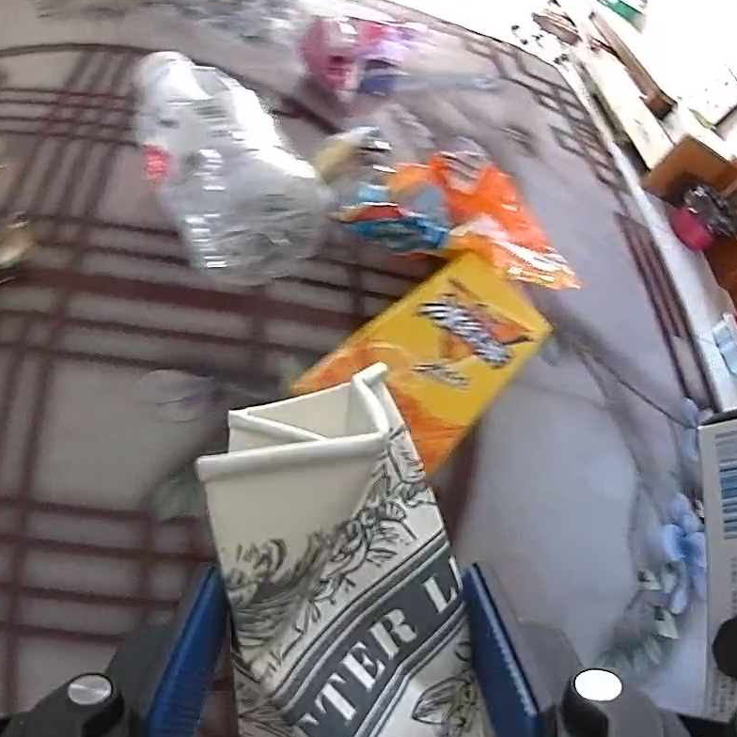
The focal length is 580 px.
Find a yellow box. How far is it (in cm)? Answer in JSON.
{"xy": [452, 342], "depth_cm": 23.9}
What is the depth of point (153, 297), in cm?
24.1
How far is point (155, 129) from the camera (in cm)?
23.8
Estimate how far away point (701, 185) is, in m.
2.099
